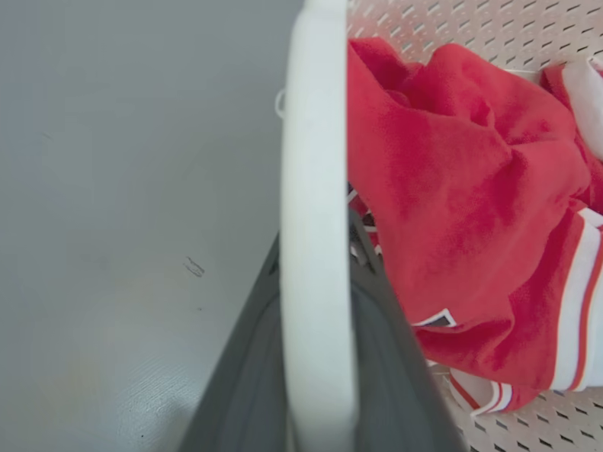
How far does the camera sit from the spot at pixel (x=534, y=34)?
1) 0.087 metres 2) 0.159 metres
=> 2
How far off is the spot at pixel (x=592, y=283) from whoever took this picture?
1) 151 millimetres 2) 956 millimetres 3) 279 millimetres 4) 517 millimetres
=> 1
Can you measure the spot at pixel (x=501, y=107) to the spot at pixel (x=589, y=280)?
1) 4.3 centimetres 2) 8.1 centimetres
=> 2
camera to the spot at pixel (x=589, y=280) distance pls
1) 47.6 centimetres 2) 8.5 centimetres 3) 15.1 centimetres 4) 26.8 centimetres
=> 3
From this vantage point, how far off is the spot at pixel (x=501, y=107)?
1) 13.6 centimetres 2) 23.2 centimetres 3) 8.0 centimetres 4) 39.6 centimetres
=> 1
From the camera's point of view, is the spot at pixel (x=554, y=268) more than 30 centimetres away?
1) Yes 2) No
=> 2
